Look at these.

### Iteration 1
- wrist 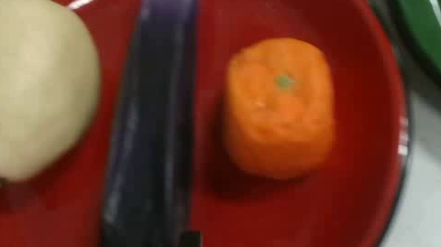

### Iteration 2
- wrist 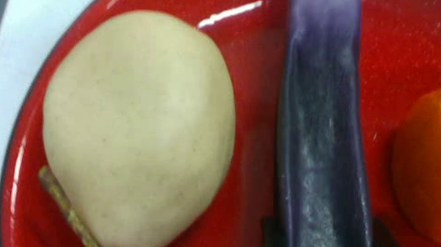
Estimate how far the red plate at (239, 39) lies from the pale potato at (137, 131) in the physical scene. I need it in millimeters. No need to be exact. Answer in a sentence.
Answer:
As the crow flies, the pale potato at (137, 131) to the red plate at (239, 39) is 95 mm.
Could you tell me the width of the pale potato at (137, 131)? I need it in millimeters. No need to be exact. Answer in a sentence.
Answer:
The pale potato at (137, 131) measures 78 mm across.
